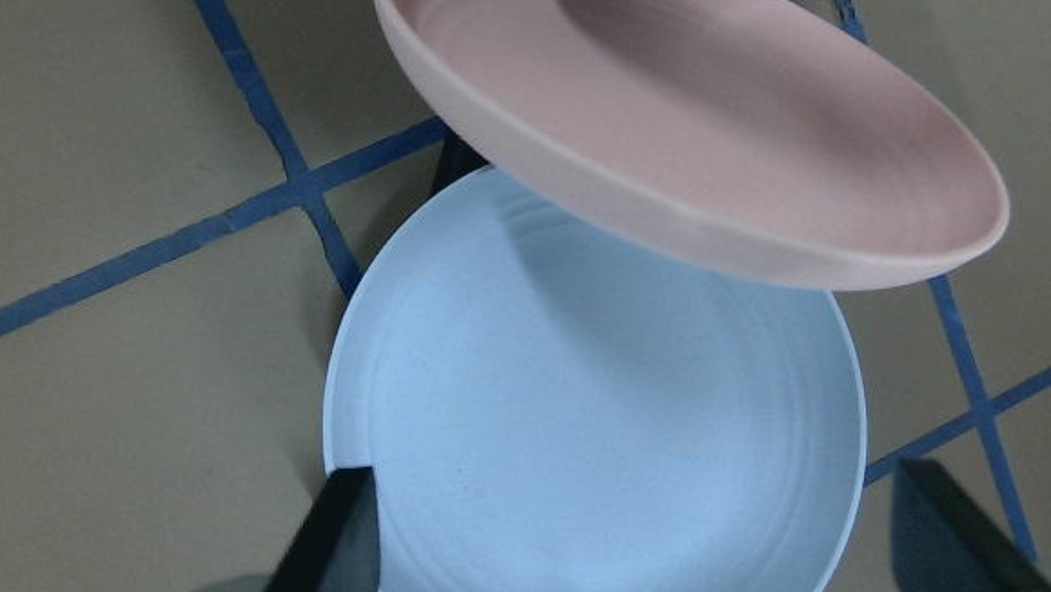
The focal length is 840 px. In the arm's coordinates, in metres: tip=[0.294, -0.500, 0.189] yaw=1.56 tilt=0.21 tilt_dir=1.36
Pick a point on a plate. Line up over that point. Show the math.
Plate: at (603, 425)
Where the gripper would land: (502, 266)
Error right in the image ~ 0.040 m
Error up in the image ~ -0.069 m
Image right, in the arm's axes = (cos(yaw), sin(yaw)) = (cos(1.56), sin(1.56)) = (0.011, 1.000)
Image up, in the arm's axes = (-sin(yaw), cos(yaw)) = (-1.000, 0.011)
Move = error right * image right + error up * image up = 0.040 * (0.011, 1.000) + (-0.069) * (-1.000, 0.011) = (0.069, 0.039) m
New position = tip + move = (0.294, -0.500) + (0.069, 0.039) = (0.363, -0.461) m
Distance to move = sqrt(0.069**2 + 0.039**2) = 0.079 m
Already lined up (within 0.02 m)? 0.079 >= 0.02, so no
